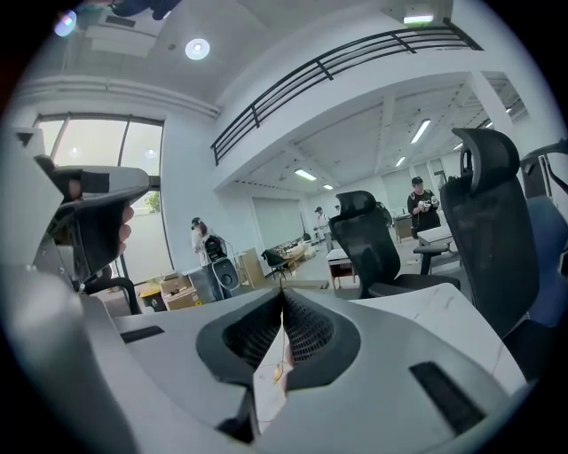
The spot at column 270, row 192 closer than the spot at column 265, row 262?
A) Yes B) No
Answer:
B) No
The spot at column 288, row 214 is how far from the camera?
A) 5.3 meters B) 9.3 meters C) 16.2 meters D) 3.0 meters
Answer:
A) 5.3 meters
Along the viewing direction, how far away is the spot at column 306, row 136?
A) 2.2 meters B) 9.9 meters C) 20.9 meters D) 4.7 meters
Answer:
A) 2.2 meters
What distance separates the spot at column 240, row 207 from the camera?
A) 3.4 meters B) 6.8 meters C) 1.7 meters D) 0.9 meters
Answer:
A) 3.4 meters
For this image, is the camera closer to the spot at column 274, row 269 or not, when compared with the spot at column 173, row 145?
A) No B) Yes
Answer:
A) No
